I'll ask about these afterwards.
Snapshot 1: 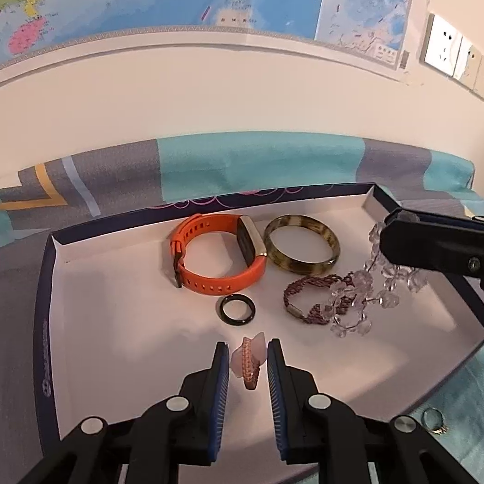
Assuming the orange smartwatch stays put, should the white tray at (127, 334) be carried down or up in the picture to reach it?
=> Up
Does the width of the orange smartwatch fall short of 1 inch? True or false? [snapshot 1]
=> False
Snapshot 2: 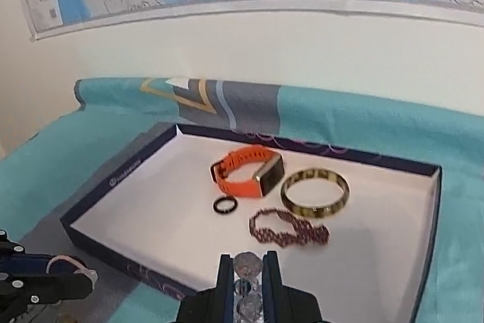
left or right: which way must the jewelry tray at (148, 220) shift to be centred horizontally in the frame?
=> Right
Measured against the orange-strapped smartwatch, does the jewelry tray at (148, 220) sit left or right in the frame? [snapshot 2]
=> Left
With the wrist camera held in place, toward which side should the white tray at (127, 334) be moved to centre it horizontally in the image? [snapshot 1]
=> Right
